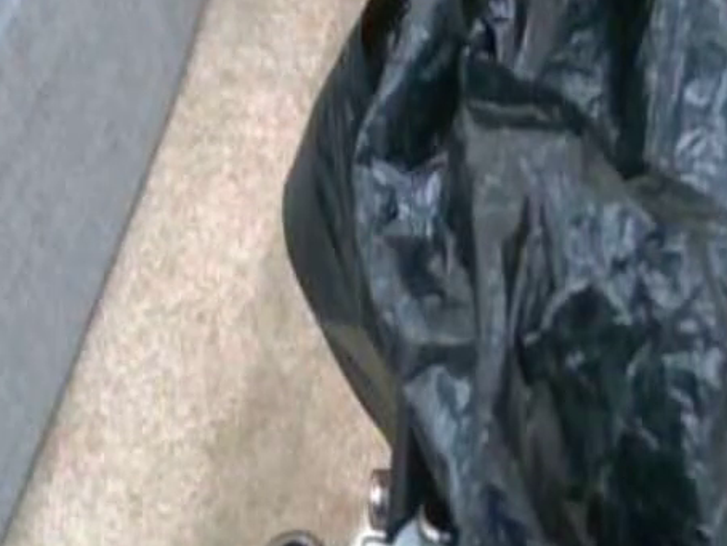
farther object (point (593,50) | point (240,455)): point (240,455)
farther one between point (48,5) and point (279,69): point (279,69)
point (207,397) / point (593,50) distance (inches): 19
